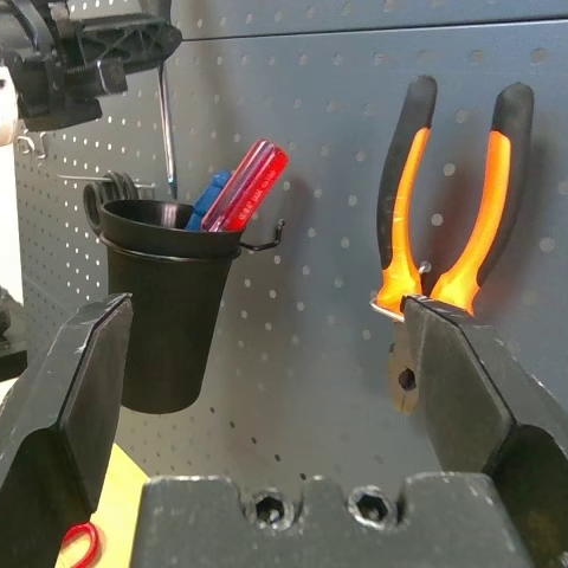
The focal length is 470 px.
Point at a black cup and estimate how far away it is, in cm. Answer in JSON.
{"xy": [172, 269], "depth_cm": 25.0}
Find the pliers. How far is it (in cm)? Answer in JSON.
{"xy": [456, 289], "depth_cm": 20.8}
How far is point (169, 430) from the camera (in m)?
0.448
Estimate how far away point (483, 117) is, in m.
0.212
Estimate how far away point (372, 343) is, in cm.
27.3
